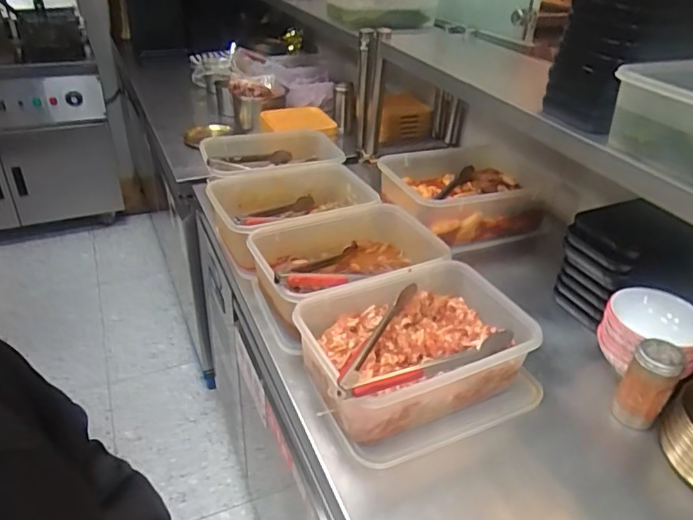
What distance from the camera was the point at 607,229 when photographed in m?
0.903

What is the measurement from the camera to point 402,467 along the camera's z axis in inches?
28.93

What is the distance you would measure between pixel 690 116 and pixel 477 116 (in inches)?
23.38

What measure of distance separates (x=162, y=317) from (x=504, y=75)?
1481 mm

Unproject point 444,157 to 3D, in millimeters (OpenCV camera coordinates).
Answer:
(222, -231, 1219)

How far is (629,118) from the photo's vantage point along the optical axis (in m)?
0.734

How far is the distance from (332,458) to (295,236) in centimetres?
41.9

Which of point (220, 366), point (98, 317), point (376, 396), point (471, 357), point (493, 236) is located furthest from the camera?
point (98, 317)

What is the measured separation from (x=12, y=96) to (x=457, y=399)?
7.315 feet

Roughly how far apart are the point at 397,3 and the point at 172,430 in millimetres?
1390

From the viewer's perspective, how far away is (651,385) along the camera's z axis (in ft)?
2.317

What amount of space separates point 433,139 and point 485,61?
272 millimetres

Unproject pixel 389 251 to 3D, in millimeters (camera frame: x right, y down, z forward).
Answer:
(80, -16, 1018)

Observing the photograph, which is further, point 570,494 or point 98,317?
point 98,317

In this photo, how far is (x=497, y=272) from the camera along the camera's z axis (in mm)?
1067

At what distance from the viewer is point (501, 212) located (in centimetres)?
109.0

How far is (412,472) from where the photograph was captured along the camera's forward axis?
2.397 feet

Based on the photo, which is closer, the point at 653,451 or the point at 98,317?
the point at 653,451

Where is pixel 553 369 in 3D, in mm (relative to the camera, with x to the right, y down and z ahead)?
(313, 167, 817)

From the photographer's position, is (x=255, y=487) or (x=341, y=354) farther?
(x=255, y=487)

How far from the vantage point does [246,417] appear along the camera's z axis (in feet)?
5.488

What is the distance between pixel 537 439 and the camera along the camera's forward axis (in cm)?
72.4

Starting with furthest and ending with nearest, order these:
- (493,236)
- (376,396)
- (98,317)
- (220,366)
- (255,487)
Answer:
(98,317) → (220,366) → (255,487) → (493,236) → (376,396)
